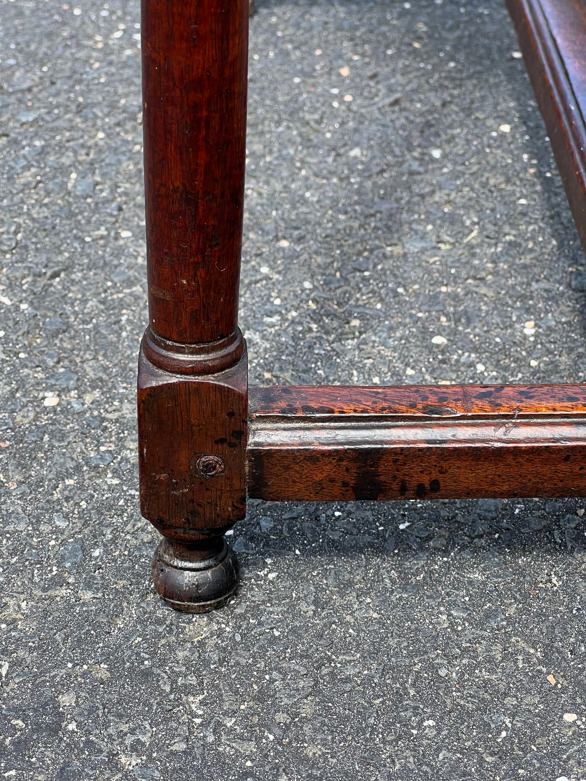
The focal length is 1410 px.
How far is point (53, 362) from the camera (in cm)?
83.9
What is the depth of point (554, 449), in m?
0.652
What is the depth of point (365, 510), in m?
0.756
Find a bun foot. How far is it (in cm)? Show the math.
Position in the image: (195, 574)
Edge pixels: (152, 573), (238, 575)
Span in pixels = sqrt((238 - 152)^2 + (575 - 573)^2) = 86 px
Physical span: about 4.2 cm
Depth = focal length * physical span / span in pixels = 1410 * 4.2 / 86 = 68.9 cm
